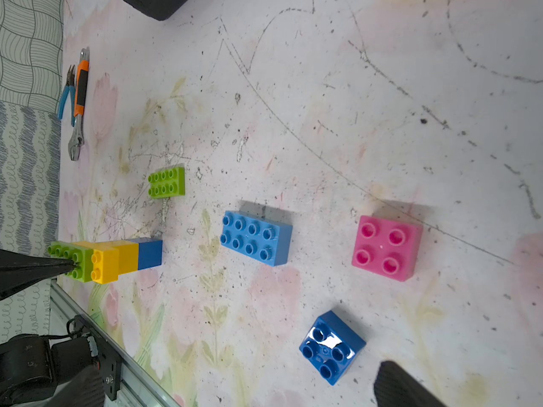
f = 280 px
1. Of the two ends of the x-interval covering the yellow brick at <110, 260> and the pink square at <385, 247>, which, left or right, is set by the yellow brick at <110, 260>? Answer in JSON.
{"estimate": "left"}
2. Suppose a person claims the dark blue square at <332, 347> is farther from the lens than the yellow brick at <110, 260>. Is that person wrong or right? Answer in JSON.
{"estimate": "wrong"}
3. Suppose the pink square at <385, 247> stays put and the gripper edges right from the camera's view. Does the gap between them shrink? Answer in JSON.
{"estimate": "yes"}
4. If you listed the objects in the order a Hebrew reader scans a line, which comes last, the blue brick at <150, 253> or the dark blue square at <332, 347>? Answer in JSON.
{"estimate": "the blue brick"}
5. If the gripper closed right now aiming at the blue brick at <150, 253>, on which side of the gripper, from the camera's view, would the blue brick at <150, 253> be left behind, right or left? Answer in JSON.
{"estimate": "left"}
6. After a 90-degree clockwise rotation of the image, is the yellow brick at <110, 260> positioned below or above the dark blue square at <332, 347>? Answer in JSON.
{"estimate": "above"}
